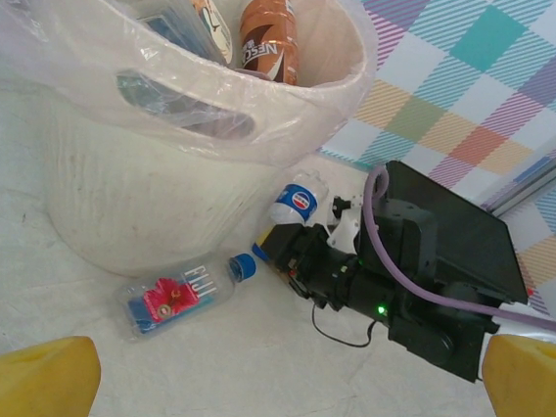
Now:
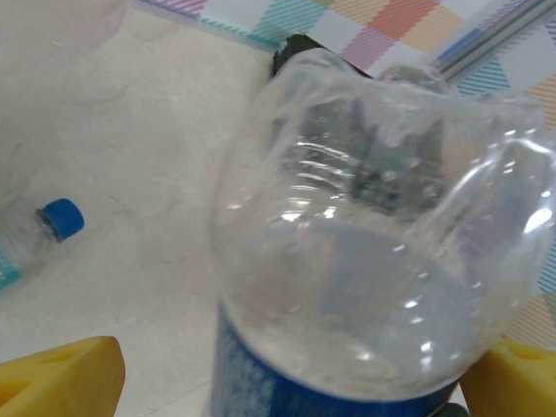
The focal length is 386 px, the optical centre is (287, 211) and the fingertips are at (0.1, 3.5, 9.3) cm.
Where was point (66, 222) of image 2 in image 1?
[246, 267]
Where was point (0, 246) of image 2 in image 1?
[216, 272]
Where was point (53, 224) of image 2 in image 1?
[240, 267]
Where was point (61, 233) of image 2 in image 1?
[243, 274]
